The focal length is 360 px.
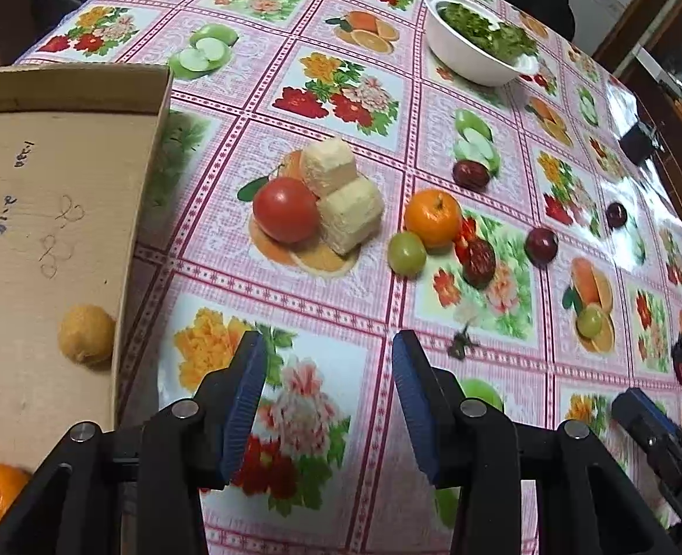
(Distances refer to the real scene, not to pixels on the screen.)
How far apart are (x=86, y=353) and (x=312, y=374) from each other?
0.105 metres

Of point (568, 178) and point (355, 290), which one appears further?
point (568, 178)

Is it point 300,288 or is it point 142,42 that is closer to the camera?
point 300,288

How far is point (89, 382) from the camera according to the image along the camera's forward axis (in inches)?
5.05

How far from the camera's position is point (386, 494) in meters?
0.154

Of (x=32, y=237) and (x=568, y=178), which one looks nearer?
(x=32, y=237)

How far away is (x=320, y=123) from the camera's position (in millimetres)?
243

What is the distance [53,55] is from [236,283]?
0.275m

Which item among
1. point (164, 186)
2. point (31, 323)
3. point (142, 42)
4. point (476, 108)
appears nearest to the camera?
point (31, 323)

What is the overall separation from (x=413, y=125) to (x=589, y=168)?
251 millimetres

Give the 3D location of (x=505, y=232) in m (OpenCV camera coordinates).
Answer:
(0.126, -0.032, 0.253)

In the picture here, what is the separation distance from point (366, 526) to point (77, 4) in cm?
136.9

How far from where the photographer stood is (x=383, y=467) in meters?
0.160

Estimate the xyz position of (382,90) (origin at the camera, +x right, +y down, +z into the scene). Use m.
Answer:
(0.037, -0.159, 0.277)

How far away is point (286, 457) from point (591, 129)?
0.565 meters

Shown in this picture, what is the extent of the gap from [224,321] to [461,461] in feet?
0.430

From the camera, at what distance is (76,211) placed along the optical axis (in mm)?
156

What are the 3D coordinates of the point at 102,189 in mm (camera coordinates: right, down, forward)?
(-135, -47, 167)

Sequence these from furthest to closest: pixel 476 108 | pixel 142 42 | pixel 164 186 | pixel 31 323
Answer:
1. pixel 476 108
2. pixel 142 42
3. pixel 164 186
4. pixel 31 323

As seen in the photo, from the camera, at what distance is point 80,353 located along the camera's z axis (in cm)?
11.8

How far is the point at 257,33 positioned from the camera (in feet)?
0.877

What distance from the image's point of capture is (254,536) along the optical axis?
128 millimetres

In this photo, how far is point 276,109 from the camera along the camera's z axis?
0.775 ft
